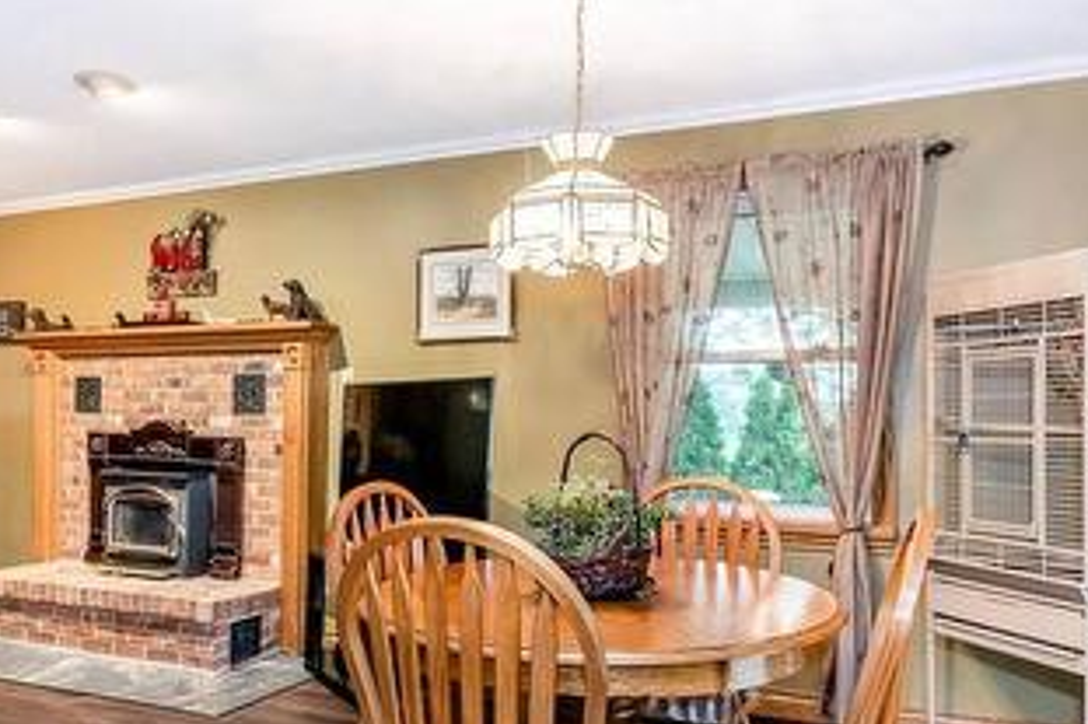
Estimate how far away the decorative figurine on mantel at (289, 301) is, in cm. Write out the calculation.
Edges: (261, 306), (321, 306)
Real size ≈ 30.2 cm
Size in pixels = 321 − 261 = 60 px
Focal length ≈ 870 px
Depth = focal length × real size ÷ size in pixels = 870 × 30.2 ÷ 60 = 437.9 cm
